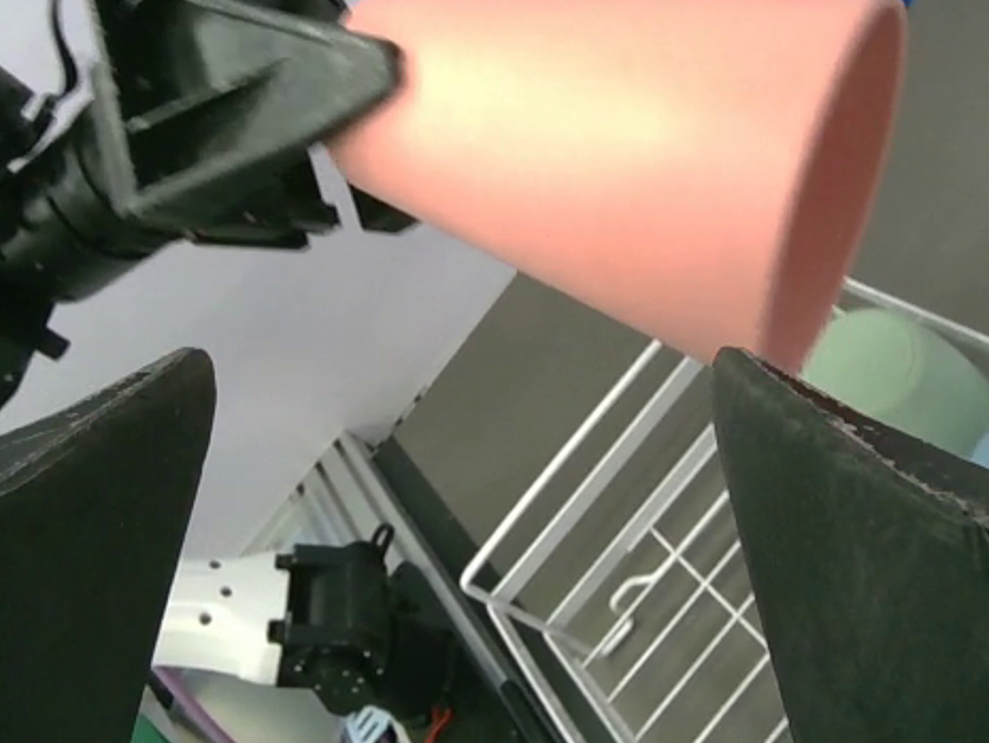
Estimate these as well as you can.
State the lateral offset of the dish rack at (649, 626) with respect to the gripper tips. Measure in m. Answer: right: 0.107 m
The dish rack at (649, 626): still ahead of the fingertips after they advance 0.2 m in the direction they face? True or false? Answer: false
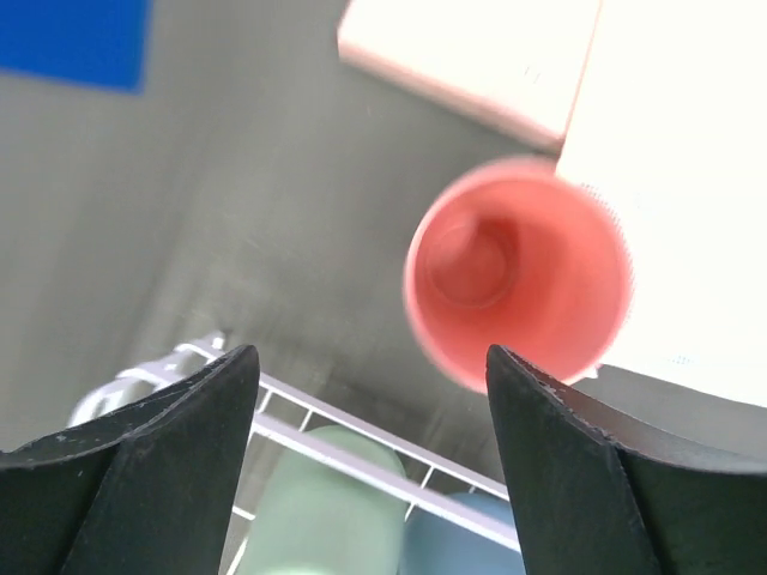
State the lateral offset of the dish rack at (158, 374) with respect to the gripper tips. Measure in m. Answer: left: 0.098 m
The dish rack at (158, 374): still ahead of the fingertips after they advance 0.058 m in the direction they face? True or false? Answer: false
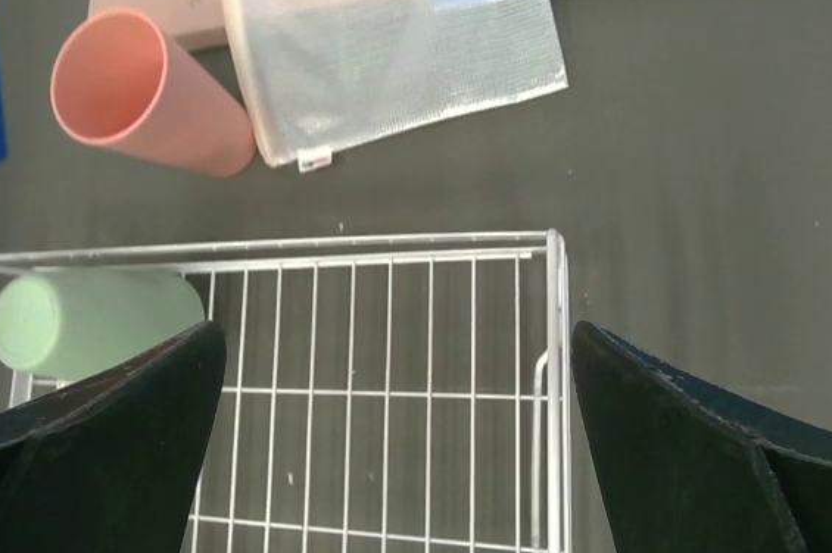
State the lateral offset of the green cup at (69, 324) with respect to the gripper tips. Measure in m. Answer: left: 0.180 m
The green cup at (69, 324): still ahead of the fingertips after they advance 0.044 m in the direction they face? True or false? Answer: true
